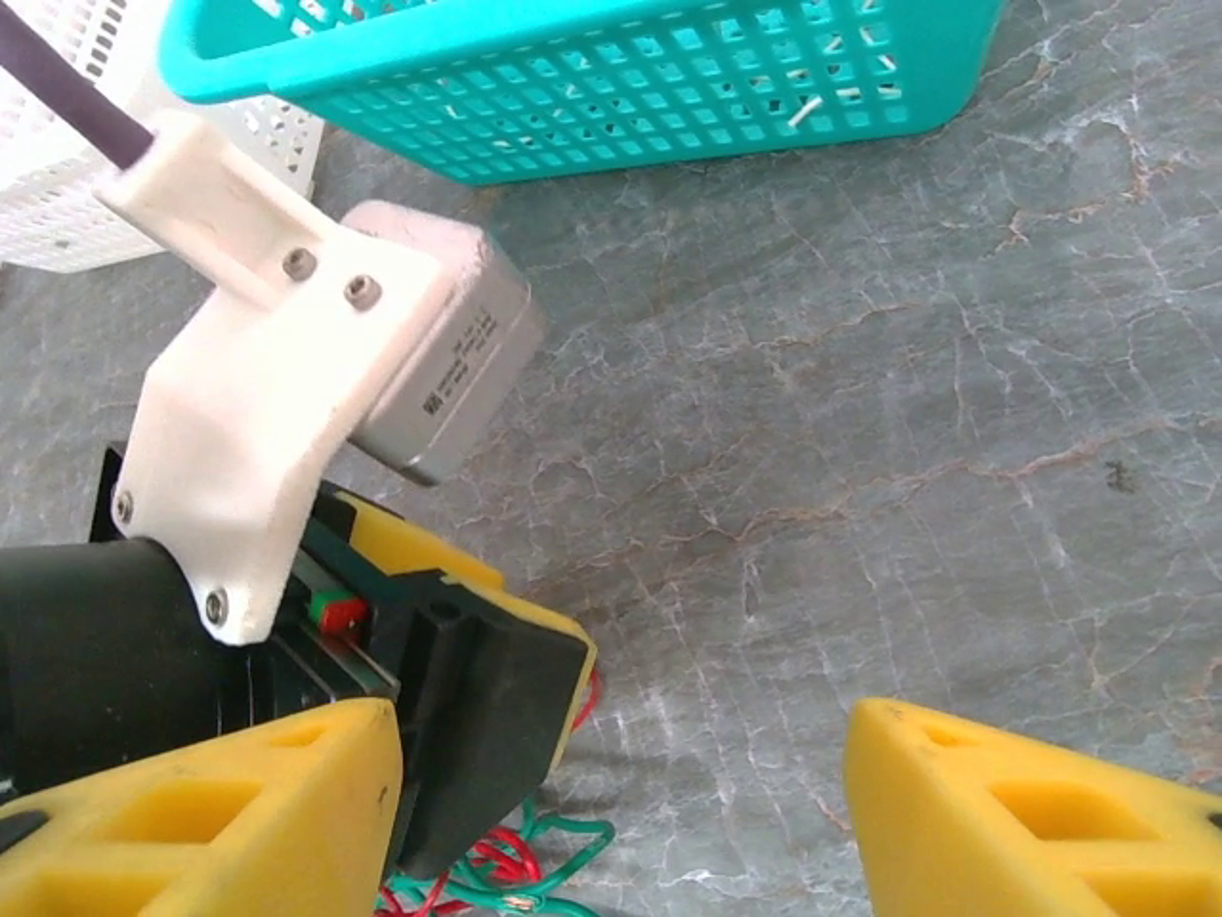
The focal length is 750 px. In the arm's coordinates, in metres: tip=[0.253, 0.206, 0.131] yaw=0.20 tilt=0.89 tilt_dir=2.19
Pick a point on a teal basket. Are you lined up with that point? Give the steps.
Teal basket: at (485, 90)
Spot straight below the gripper: (824, 723)
Error right in the picture ≈ -0.064 m
Error up in the picture ≈ 0.171 m
Picture right, in the arm's axes = (cos(yaw), sin(yaw)) = (cos(0.20), sin(0.20)) = (0.980, 0.199)
Picture up, in the arm's axes = (-sin(yaw), cos(yaw)) = (-0.199, 0.980)
Move = error right * picture right + error up * picture up = -0.064 * (0.980, 0.199) + 0.171 * (-0.199, 0.980) = (-0.097, 0.155) m
Target = tip + move = (0.253, 0.206) + (-0.097, 0.155) = (0.156, 0.361) m
Distance to move = sqrt((-0.097)^2 + 0.155^2) = 0.183 m
Lined up (within 0.02 m)? 0.183 >= 0.02, so no
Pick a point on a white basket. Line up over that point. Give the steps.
White basket: at (52, 220)
Spot straight below the gripper: (824, 723)
Error right in the picture ≈ -0.298 m
Error up in the picture ≈ 0.203 m
Picture right, in the arm's axes = (cos(yaw), sin(yaw)) = (cos(0.20), sin(0.20)) = (0.980, 0.199)
Picture up, in the arm's axes = (-sin(yaw), cos(yaw)) = (-0.199, 0.980)
Move = error right * picture right + error up * picture up = -0.298 * (0.980, 0.199) + 0.203 * (-0.199, 0.980) = (-0.332, 0.140) m
Target = tip + move = (0.253, 0.206) + (-0.332, 0.140) = (-0.079, 0.346) m
Distance to move = sqrt((-0.332)^2 + 0.140^2) = 0.360 m
Lined up already (within 0.02 m)? 0.360 >= 0.02, so no
